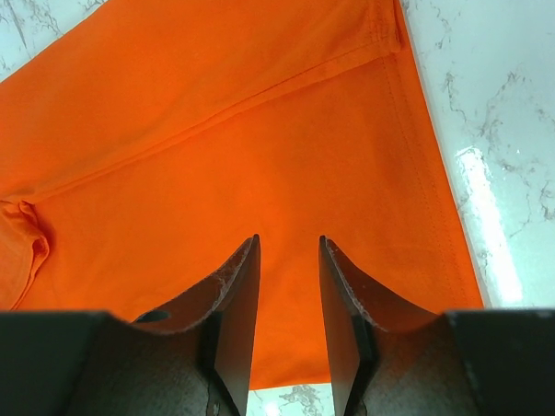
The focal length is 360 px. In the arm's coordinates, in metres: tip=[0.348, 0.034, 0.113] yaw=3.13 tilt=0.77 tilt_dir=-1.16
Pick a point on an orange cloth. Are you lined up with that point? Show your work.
Orange cloth: pixel (215, 110)
Going straight down, the gripper lands at: (344, 203)
Gap right in the picture ≈ -0.092 m
Gap up in the picture ≈ 0.062 m
Picture right, in the arm's axes = (cos(yaw), sin(yaw)) = (cos(3.13), sin(3.13)) = (-1.000, 0.012)
Picture up, in the arm's axes = (-sin(yaw), cos(yaw)) = (-0.012, -1.000)
Move = gap right × picture right + gap up × picture up = -0.092 × (-1.000, 0.012) + 0.062 × (-0.012, -1.000) = (0.091, -0.063) m
Target = tip + move = (0.348, 0.034) + (0.091, -0.063) = (0.439, -0.029) m
Length of the move = √(0.091² + (-0.063)²) = 0.111 m
Lined up (within 0.02 m)? 0.111 ≥ 0.02, so no
